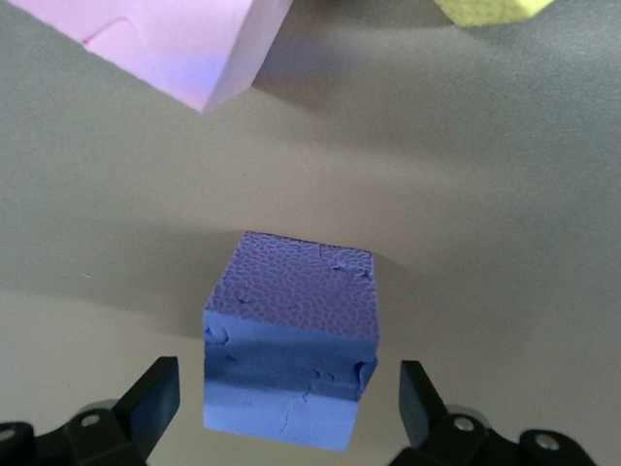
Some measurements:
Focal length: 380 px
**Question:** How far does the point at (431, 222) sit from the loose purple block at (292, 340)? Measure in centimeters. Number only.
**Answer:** 8.4

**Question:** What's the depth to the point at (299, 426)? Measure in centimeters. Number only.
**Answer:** 14.9

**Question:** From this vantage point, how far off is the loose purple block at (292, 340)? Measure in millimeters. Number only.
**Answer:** 130

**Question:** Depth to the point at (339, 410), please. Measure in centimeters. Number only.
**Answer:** 14.3

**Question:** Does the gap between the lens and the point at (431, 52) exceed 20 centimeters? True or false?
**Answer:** False

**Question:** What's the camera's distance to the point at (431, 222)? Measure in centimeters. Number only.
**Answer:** 17.0

